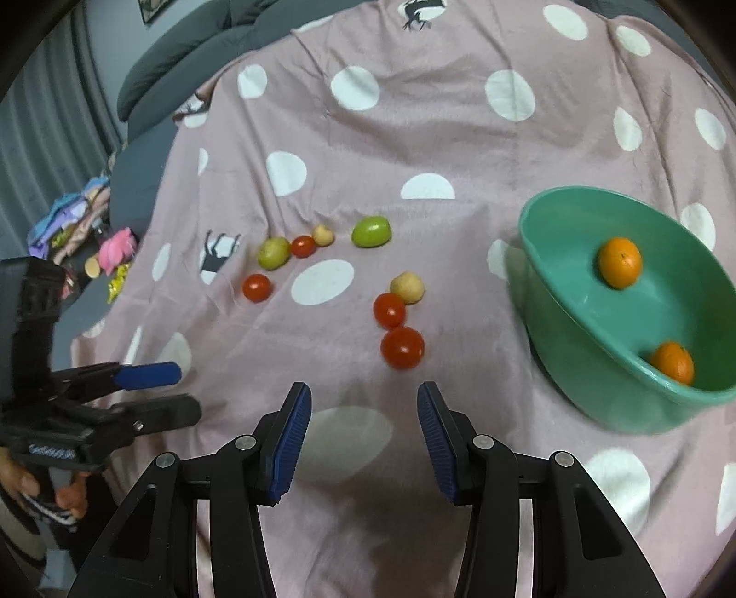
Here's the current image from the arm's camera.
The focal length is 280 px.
range to the bright green oval fruit @ (371, 231)	29.4 cm
the small pale-yellow round fruit @ (407, 287) distance from viewpoint	22.0 cm
viewer distance to the yellow-green round fruit @ (273, 252)	31.5 cm
viewer distance to the point at (373, 411)	16.3 cm
direct distance the small pale-yellow round fruit @ (407, 287)–the bright green oval fruit @ (371, 231)	10.4 cm
sensor-to-small red tomato @ (303, 245) distance	32.1 cm
